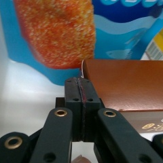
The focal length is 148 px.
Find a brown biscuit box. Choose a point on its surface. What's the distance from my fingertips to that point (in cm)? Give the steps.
Where the fingertips would meet: at (75, 91), depth ≈ 11.4 cm
Brown biscuit box: at (149, 84), depth ≈ 9.7 cm
Ahead = object depth - fingertip depth = 9.7 - 11.4 = -1.7 cm
Right of the fingertips ≈ 4.8 cm
Down from the fingertips ≈ -0.6 cm
Total distance = sqrt(ahead^2 + right^2 + down^2) = sqrt((-1.7)^2 + 4.8^2 + (-0.6)^2) = 5.1 cm
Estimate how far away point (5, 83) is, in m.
0.162
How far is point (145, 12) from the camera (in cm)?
10.9
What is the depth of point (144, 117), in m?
0.091
